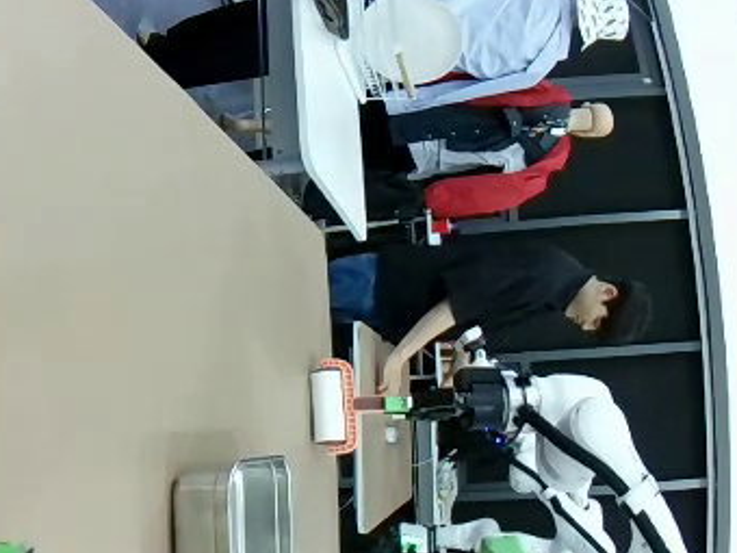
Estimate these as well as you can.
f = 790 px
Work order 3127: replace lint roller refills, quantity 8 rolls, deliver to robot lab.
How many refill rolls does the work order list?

The work order lists 8 rolls.

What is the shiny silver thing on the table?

A metal container

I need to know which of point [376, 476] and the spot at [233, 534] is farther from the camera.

point [376, 476]

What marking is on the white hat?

Small dark marks all over

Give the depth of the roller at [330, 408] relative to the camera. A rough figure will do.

44 inches

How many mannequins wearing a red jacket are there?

There is one mannequin wearing a red jacket.

